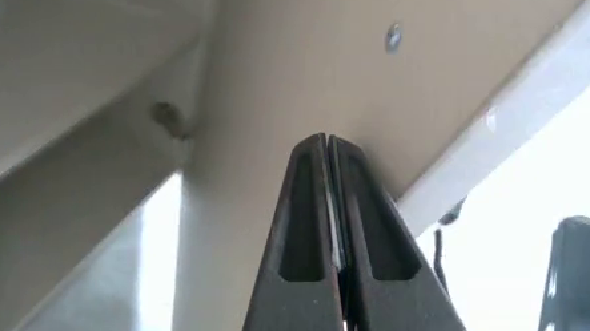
distance camera to pixel x=28, y=225:
21.8 inches.
pixel x=99, y=188 depth:
24.4 inches.
pixel x=196, y=31 vs pixel x=16, y=128 farther:
Pixel x=196, y=31.
pixel x=573, y=301 distance from viewpoint:
13.7 inches.
pixel x=147, y=158 camera depth:
26.8 inches.
